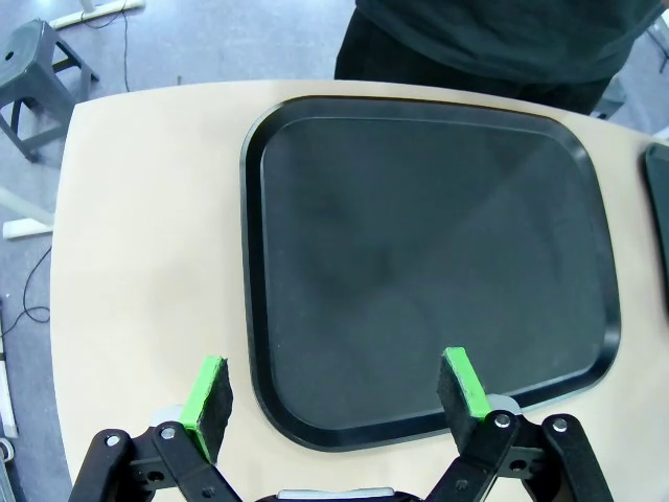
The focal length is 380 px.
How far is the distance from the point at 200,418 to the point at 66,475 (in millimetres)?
1330

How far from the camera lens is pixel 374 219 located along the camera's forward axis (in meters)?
0.284

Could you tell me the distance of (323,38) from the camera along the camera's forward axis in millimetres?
1328

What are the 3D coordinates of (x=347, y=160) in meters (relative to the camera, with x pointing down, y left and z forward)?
(-0.075, -0.011, 0.289)

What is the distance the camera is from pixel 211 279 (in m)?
0.260

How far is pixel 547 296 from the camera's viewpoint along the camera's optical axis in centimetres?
29.7

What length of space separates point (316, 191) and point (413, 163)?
3.31 inches

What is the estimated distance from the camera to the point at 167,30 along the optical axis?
123.9 centimetres

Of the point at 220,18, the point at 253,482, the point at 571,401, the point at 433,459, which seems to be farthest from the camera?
the point at 220,18

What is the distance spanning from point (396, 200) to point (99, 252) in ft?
0.764

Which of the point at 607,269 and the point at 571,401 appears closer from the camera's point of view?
the point at 571,401

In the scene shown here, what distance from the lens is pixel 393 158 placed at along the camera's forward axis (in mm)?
296

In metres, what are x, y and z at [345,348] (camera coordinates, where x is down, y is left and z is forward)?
(0.065, -0.008, 0.263)

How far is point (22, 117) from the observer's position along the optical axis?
1040 mm

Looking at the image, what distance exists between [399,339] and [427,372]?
34 millimetres

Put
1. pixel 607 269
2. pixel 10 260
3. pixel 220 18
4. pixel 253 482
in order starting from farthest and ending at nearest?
pixel 220 18, pixel 10 260, pixel 607 269, pixel 253 482

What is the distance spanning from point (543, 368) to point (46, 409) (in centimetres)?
133.5

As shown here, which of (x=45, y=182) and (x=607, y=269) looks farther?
(x=45, y=182)

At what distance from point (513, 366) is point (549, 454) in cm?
22.5

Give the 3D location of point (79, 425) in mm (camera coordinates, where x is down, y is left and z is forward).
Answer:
(128, 193, 222)

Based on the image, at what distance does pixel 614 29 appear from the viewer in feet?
0.824

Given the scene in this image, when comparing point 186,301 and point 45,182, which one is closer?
point 186,301

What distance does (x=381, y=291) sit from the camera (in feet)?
0.900
